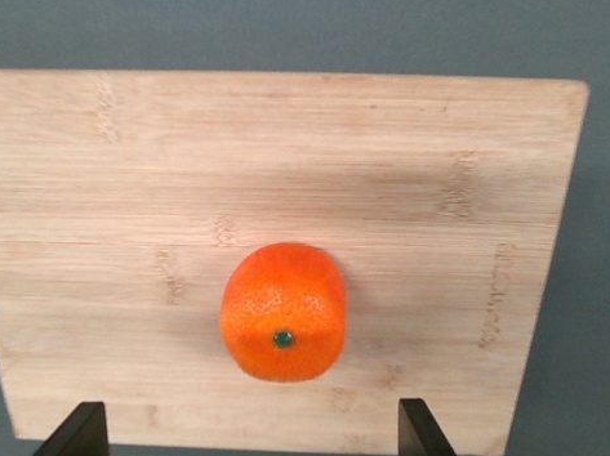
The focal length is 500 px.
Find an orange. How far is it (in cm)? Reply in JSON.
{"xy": [284, 296], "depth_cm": 23.5}
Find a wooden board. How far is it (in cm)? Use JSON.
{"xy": [118, 190], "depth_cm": 27.0}
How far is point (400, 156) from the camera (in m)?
0.26
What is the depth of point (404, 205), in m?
0.27
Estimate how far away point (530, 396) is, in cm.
32.0
